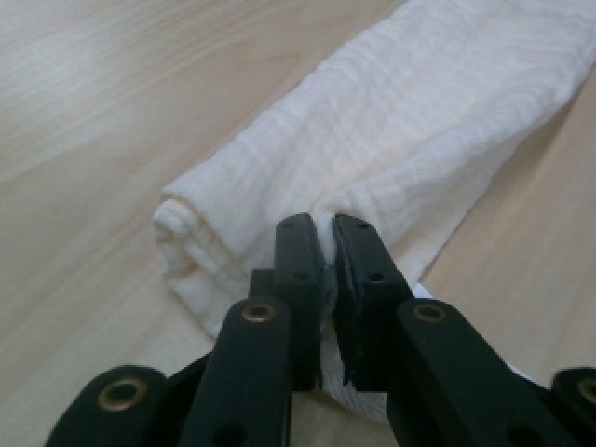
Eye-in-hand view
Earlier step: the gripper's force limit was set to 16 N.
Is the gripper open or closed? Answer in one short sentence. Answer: The gripper is closed, with material pinched between its fingers.
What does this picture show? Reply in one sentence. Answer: A black gripper is pinching a folded, cream-white cloth on a light wood-grain surface.
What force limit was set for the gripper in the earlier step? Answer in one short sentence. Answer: The force limit was set to 16 N.
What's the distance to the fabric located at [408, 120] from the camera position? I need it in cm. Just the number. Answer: 14.4
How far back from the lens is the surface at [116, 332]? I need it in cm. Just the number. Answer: 10.5
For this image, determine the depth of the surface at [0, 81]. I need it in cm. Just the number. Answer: 14.8
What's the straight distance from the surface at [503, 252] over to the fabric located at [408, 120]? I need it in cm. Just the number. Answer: 5.4
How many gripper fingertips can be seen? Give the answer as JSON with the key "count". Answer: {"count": 2}
